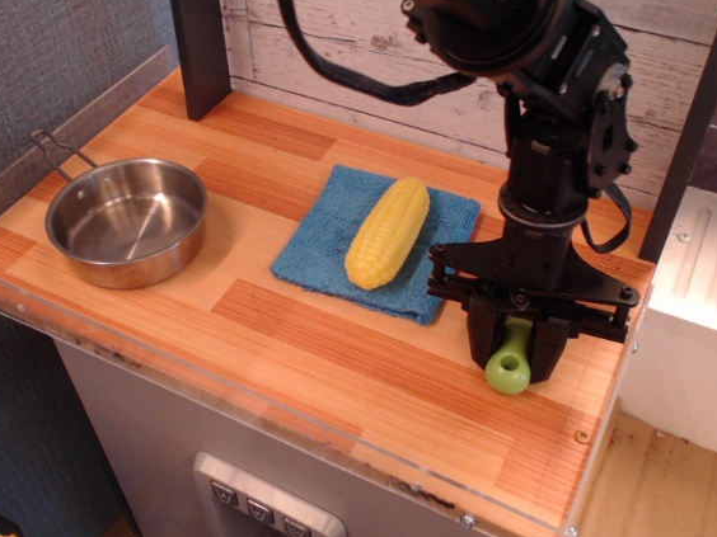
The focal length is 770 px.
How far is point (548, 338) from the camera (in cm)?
38.7
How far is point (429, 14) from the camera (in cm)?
26.7
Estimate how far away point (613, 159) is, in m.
0.33
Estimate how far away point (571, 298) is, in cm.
37.2
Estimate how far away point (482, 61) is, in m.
0.25
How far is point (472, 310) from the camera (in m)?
0.39
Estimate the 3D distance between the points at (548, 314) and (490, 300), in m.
0.03
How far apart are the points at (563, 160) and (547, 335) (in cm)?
10.4
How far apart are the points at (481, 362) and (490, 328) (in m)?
0.03
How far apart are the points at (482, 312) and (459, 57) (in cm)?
17.2
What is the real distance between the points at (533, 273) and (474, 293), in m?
0.04
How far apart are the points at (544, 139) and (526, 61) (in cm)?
9.0
